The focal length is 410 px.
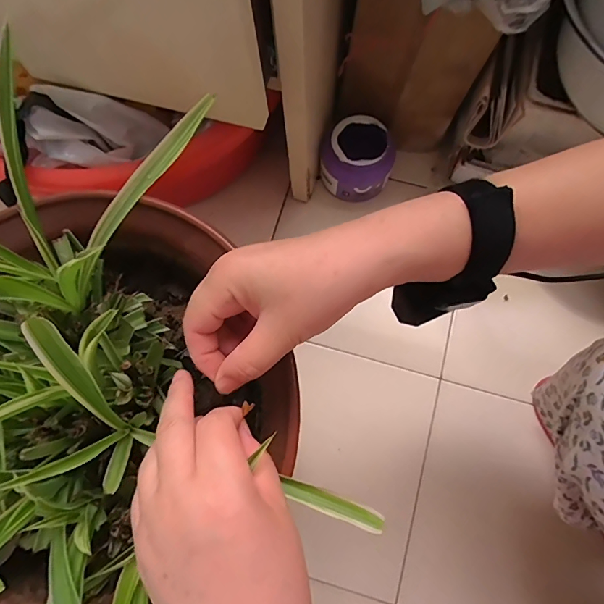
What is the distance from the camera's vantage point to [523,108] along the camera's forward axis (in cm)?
53.7

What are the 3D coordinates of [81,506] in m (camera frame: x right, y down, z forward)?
(-0.139, 0.129, 0.259)

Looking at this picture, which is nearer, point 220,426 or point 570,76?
point 220,426

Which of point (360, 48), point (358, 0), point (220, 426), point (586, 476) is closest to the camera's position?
point (220, 426)

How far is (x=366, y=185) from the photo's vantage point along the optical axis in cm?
63.9

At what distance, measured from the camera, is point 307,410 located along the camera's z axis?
590 mm

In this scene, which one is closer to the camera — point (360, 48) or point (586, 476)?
point (586, 476)

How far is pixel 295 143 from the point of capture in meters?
0.529

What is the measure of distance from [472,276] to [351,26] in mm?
431

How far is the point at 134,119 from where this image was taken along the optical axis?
1.665ft

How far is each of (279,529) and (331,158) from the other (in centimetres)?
53.2

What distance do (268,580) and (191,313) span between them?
13.7 centimetres

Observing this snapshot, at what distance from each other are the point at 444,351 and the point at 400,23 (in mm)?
436

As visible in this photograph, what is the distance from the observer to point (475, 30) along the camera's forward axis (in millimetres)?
459

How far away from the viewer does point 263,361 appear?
0.230 m

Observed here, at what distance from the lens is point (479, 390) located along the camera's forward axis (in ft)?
1.990

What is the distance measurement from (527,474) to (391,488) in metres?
0.188

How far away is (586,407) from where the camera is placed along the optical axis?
0.919ft

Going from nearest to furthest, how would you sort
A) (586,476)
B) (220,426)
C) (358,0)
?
(220,426), (586,476), (358,0)

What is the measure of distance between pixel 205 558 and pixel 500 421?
0.530 m

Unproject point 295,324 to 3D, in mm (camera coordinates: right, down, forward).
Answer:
(-3, 12, 223)

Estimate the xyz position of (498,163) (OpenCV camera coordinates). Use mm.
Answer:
(295, -208, 616)
